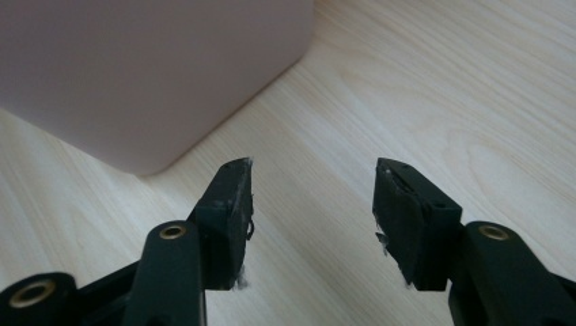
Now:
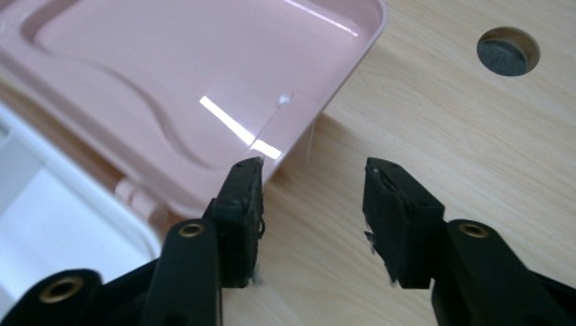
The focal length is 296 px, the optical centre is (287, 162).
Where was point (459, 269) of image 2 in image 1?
on the gripper
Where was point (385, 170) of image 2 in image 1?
on the gripper
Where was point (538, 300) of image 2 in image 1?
on the gripper
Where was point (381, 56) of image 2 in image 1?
out of view
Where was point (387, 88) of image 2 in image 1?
out of view
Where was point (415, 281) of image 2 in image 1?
on the gripper
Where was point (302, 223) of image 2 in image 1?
[382, 26]
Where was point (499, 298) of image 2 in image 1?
on the gripper
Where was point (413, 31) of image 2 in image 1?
out of view
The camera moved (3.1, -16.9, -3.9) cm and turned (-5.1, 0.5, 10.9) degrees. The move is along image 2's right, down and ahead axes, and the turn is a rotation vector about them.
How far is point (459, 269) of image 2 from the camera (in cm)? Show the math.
Same point in image 1: it moves with the camera, so can't triangulate
Estimated depth ≈ 6.0 cm
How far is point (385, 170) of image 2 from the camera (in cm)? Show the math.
Same point in image 1: it moves with the camera, so can't triangulate
Estimated depth ≈ 9.1 cm
